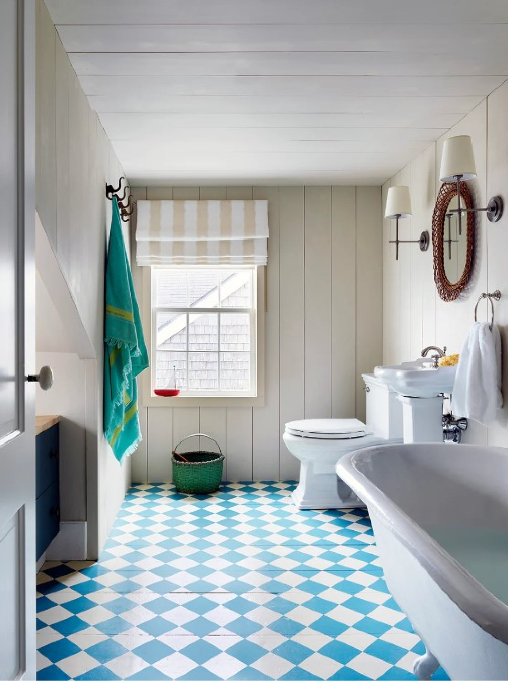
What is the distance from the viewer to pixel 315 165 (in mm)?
4020

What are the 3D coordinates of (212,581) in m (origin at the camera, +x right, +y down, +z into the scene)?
(-0.20, 1.13, 2.80)

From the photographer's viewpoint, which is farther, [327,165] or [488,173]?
[327,165]

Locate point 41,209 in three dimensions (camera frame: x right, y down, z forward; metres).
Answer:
(-0.77, -0.48, 2.16)

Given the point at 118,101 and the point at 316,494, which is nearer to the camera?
the point at 118,101

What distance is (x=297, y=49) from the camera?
2373mm

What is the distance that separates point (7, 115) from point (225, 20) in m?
1.20

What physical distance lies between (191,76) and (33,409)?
1.79 meters

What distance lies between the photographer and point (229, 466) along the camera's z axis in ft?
15.0

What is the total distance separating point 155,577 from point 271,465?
1.85 meters

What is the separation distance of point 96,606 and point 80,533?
587 mm

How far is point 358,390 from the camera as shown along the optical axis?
4602 mm

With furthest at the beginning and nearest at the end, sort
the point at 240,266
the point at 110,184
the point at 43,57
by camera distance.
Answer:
1. the point at 240,266
2. the point at 110,184
3. the point at 43,57

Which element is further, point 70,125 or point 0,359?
point 70,125

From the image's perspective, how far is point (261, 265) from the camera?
14.8ft

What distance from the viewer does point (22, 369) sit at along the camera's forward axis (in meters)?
1.33

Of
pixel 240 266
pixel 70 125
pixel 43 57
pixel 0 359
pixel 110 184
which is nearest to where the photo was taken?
pixel 0 359

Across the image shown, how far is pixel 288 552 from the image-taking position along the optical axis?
10.4ft

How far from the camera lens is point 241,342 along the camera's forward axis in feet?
15.1

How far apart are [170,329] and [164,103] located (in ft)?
6.52

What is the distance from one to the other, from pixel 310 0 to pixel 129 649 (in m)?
2.39

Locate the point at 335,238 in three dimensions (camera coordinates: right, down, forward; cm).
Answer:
(62, -78, 456)

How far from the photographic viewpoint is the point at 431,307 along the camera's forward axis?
359cm
